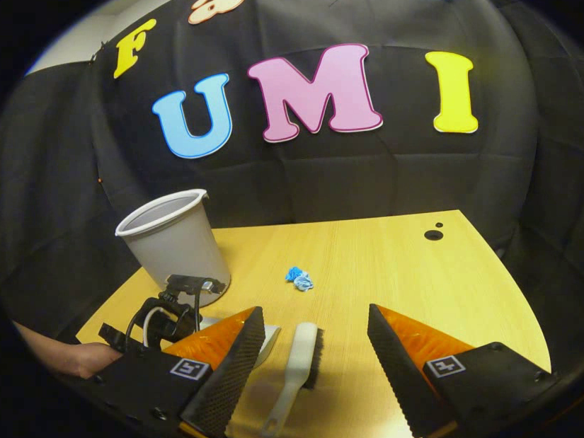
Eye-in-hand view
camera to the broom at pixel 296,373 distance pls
roughly 24 centimetres
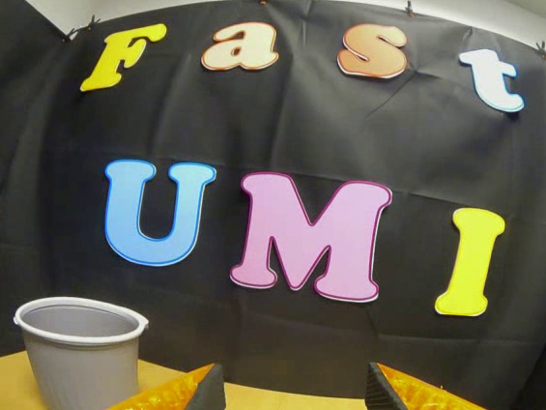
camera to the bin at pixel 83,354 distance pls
roughly 29 centimetres
